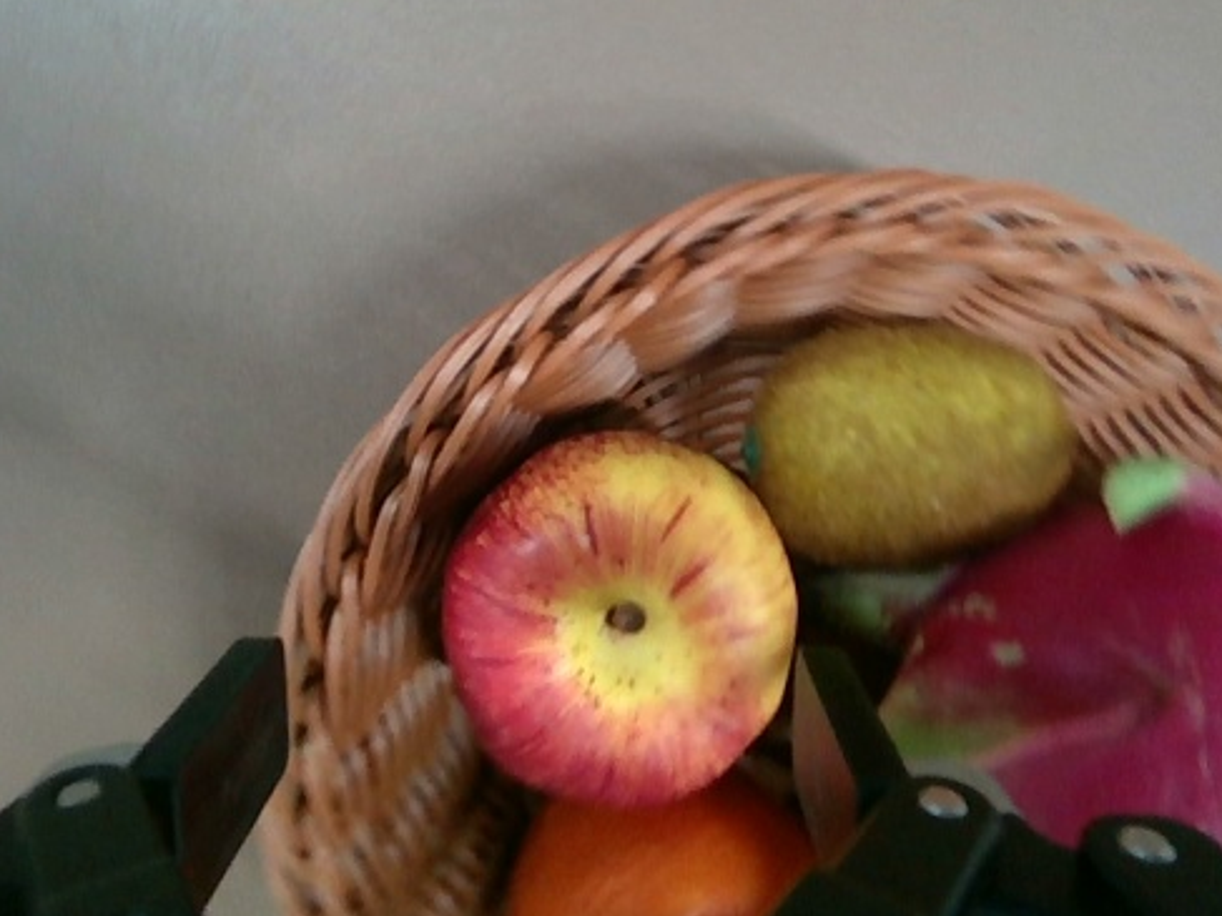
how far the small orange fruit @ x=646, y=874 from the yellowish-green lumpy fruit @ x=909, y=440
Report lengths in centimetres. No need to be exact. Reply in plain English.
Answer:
As the crow flies, the small orange fruit @ x=646, y=874 to the yellowish-green lumpy fruit @ x=909, y=440 is 10cm.
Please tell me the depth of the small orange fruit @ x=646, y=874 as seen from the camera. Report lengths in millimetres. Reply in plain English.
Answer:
In camera coordinates, the small orange fruit @ x=646, y=874 has a depth of 186mm.
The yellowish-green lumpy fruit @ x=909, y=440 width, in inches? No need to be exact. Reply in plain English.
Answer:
To grasp the yellowish-green lumpy fruit @ x=909, y=440, the gripper must open about 3in.
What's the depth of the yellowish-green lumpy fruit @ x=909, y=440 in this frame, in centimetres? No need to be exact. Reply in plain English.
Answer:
The camera is separated from the yellowish-green lumpy fruit @ x=909, y=440 by 19cm.
